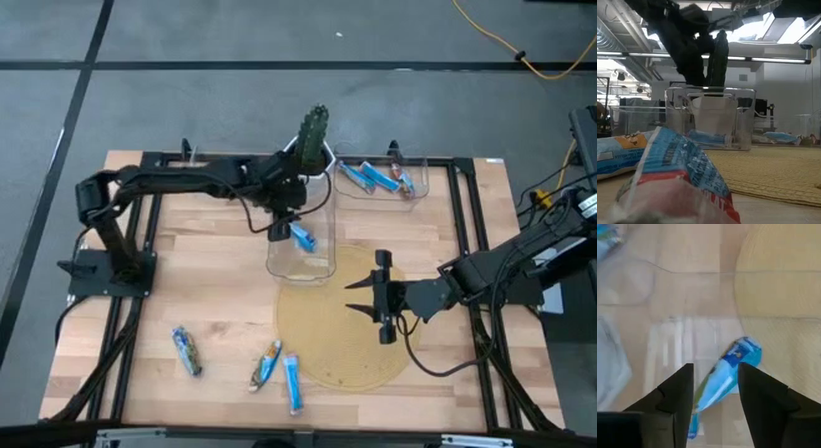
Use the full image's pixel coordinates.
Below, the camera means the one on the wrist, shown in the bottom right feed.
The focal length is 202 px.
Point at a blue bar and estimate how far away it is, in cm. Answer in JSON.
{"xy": [724, 379], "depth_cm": 20.7}
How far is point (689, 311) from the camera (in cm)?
26.4
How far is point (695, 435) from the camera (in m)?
0.219
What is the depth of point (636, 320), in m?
0.266
